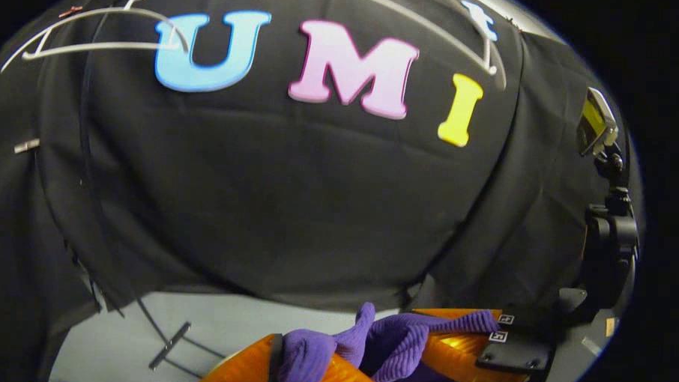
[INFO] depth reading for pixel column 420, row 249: 96.7 cm
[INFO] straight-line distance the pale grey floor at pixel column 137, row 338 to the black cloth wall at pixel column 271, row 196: 87.9 cm
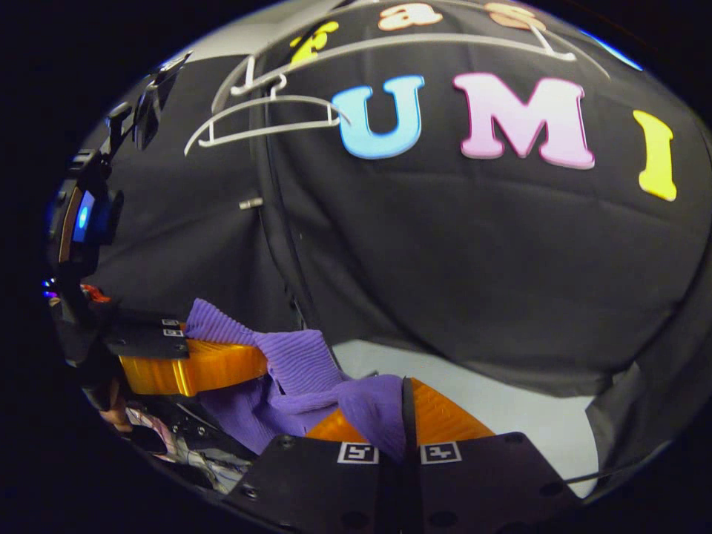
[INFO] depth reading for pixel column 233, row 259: 114.7 cm
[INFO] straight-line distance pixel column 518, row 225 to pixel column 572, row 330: 46.2 cm
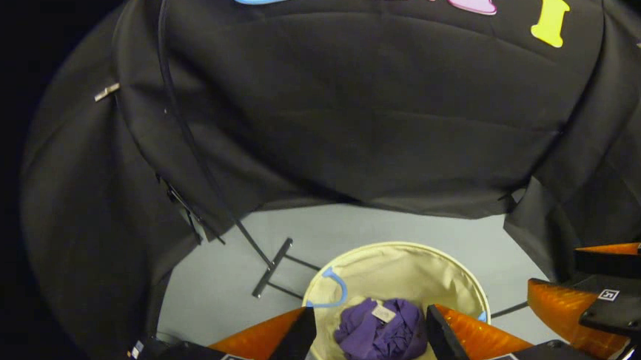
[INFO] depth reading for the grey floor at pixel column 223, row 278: 87.5 cm
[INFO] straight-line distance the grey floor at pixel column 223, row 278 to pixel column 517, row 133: 130.0 cm
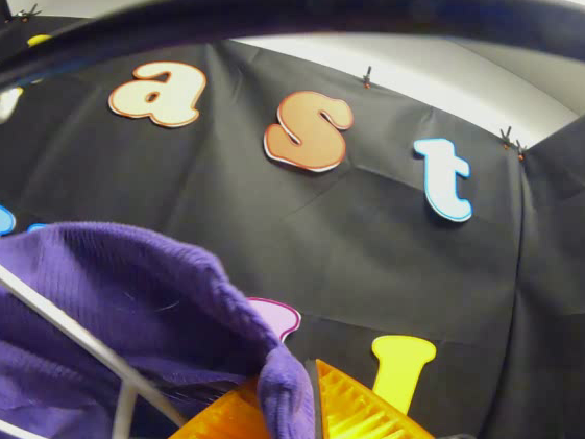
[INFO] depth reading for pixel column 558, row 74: 160.4 cm
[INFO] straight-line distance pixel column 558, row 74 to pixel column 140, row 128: 260.9 cm
